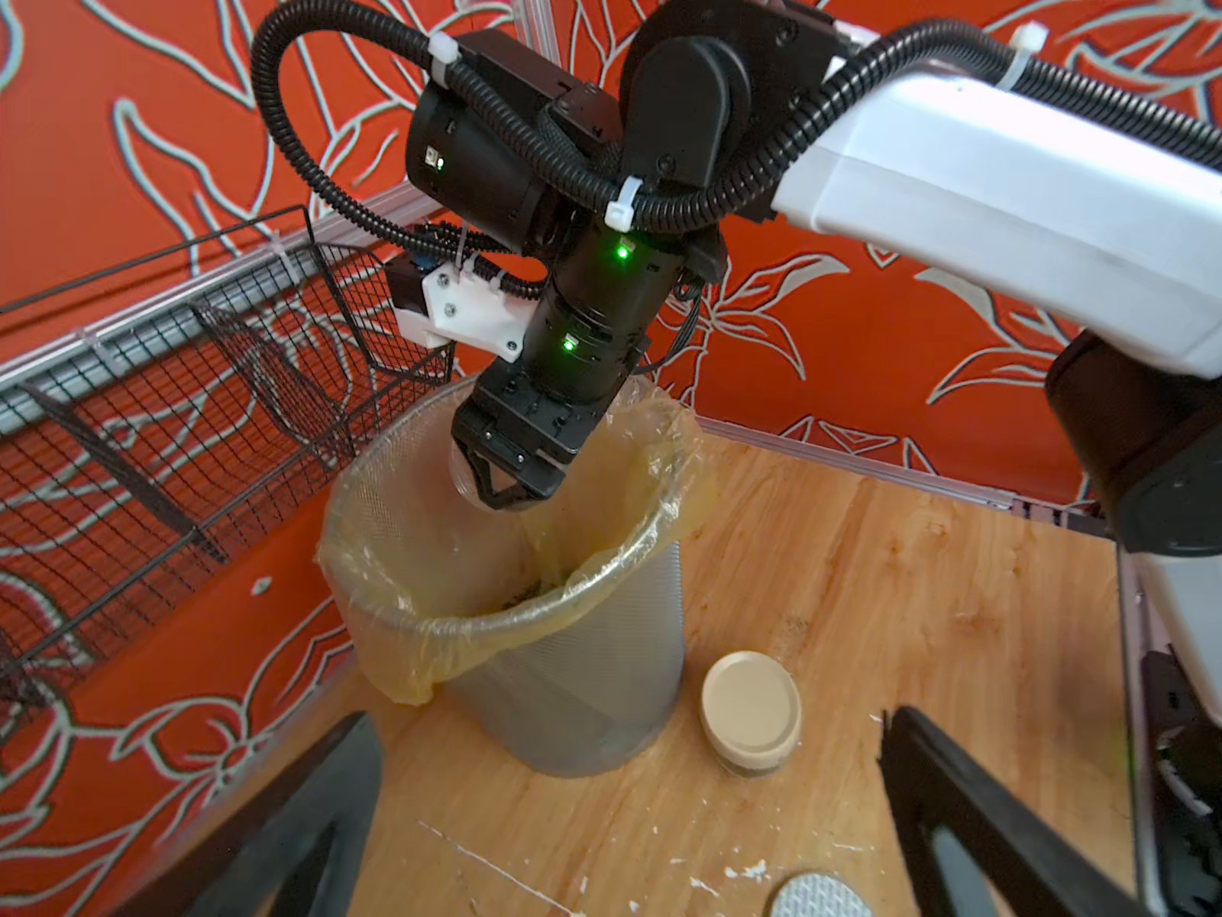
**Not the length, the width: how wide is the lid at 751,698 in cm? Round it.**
8 centimetres.

